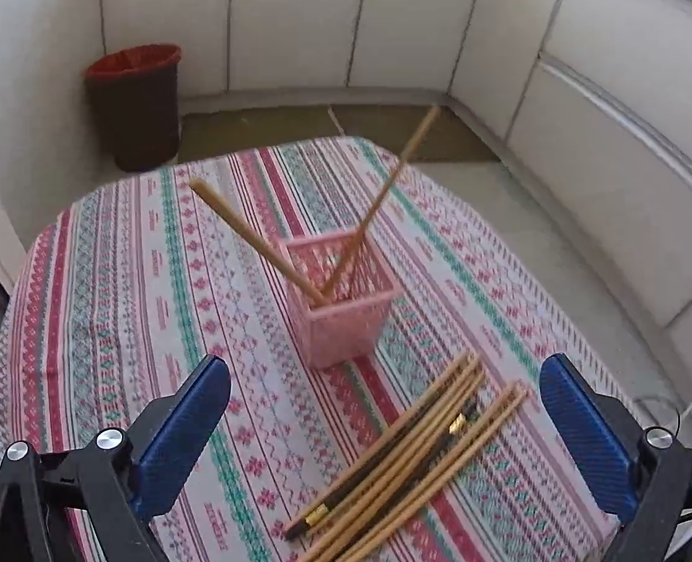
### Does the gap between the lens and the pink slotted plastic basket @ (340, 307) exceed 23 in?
no

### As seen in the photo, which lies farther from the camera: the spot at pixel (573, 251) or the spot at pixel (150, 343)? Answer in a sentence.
Of the spot at pixel (573, 251) and the spot at pixel (150, 343), the camera is farther from the spot at pixel (573, 251).

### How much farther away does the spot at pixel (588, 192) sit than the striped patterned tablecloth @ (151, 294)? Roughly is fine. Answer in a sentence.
Taking the striped patterned tablecloth @ (151, 294) as the reference, the spot at pixel (588, 192) is farther away by 17 in.

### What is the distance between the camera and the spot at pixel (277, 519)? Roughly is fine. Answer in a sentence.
The depth of the spot at pixel (277, 519) is 10 in.

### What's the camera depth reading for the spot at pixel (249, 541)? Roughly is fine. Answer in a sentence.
The depth at the spot at pixel (249, 541) is 9 in.

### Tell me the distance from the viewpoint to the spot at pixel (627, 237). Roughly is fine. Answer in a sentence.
The estimated depth of the spot at pixel (627, 237) from the camera is 28 in.

